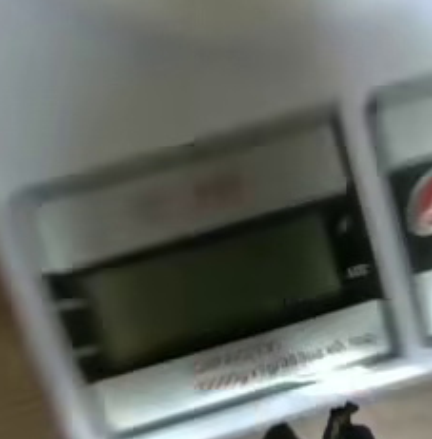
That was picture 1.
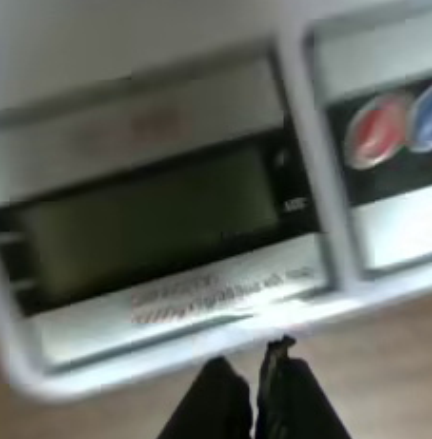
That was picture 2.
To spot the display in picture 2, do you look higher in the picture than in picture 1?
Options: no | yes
yes
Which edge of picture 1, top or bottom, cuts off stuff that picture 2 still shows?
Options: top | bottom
bottom
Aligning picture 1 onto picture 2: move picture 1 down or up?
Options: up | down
up
